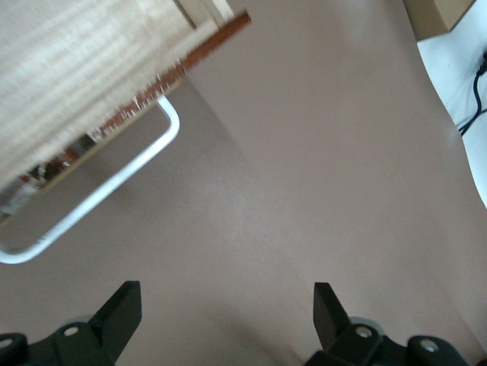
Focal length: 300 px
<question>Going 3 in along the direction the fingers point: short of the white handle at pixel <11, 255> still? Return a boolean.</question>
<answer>False</answer>
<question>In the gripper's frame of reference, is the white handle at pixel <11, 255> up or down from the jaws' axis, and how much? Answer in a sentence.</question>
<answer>The vertical component of the white handle at pixel <11, 255>'s offset from the gripper axis, in the wrist image, is 0.4 in up.</answer>
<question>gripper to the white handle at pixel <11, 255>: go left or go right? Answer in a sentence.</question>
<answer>To line up with the white handle at pixel <11, 255>, the gripper must shift left.</answer>
